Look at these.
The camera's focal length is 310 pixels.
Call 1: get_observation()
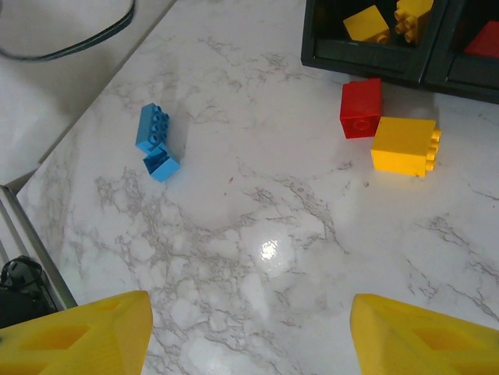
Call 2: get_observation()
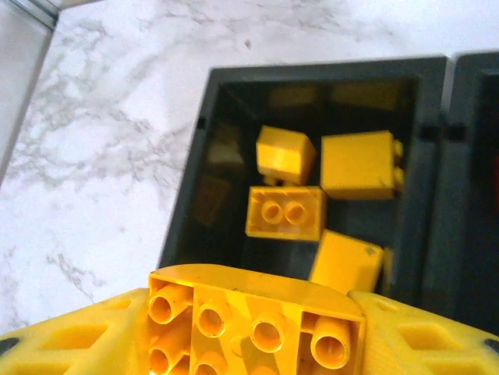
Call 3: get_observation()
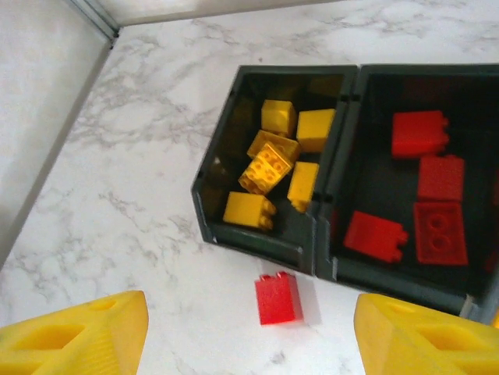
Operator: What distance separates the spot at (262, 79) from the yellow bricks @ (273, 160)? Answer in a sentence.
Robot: The distance is about 8.4 centimeters.
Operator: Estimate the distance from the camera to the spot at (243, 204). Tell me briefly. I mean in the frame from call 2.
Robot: 20.9 centimeters from the camera.
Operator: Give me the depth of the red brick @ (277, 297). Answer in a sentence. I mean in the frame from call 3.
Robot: The depth is 26.7 centimeters.
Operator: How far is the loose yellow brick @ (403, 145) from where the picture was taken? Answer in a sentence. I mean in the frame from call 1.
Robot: The loose yellow brick @ (403, 145) sits about 22.4 centimeters away.
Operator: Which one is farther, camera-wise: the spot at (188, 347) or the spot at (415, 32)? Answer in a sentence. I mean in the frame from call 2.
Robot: The farther one is the spot at (415, 32).
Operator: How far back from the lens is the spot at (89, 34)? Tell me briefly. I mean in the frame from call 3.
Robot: Depth: 61.7 centimeters.
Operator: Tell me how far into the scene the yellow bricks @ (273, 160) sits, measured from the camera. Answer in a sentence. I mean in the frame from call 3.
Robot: The yellow bricks @ (273, 160) sit about 29.9 centimeters away.
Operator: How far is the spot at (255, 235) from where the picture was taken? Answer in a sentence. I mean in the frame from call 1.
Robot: It's 28.2 centimeters away.
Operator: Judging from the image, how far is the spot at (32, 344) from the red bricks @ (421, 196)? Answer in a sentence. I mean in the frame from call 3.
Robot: The distance is about 27.7 centimeters.
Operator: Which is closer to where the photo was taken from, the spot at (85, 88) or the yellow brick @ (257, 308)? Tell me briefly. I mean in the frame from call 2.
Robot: The yellow brick @ (257, 308).
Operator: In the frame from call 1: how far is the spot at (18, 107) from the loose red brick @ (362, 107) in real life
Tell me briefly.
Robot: roughly 56.5 centimeters
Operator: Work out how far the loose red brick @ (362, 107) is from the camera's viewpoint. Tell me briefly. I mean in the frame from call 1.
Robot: Close to 25.5 centimeters.
